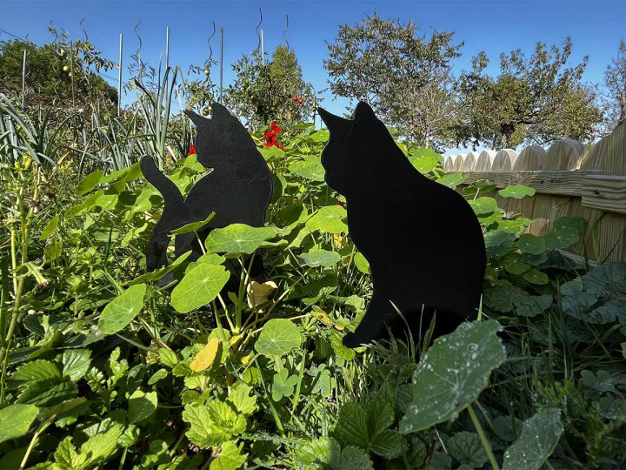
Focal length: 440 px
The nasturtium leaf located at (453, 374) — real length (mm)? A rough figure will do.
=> about 86 millimeters
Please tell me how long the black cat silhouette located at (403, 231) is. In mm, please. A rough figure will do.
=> about 289 millimeters
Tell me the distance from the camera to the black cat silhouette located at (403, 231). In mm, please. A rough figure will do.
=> about 527 millimeters
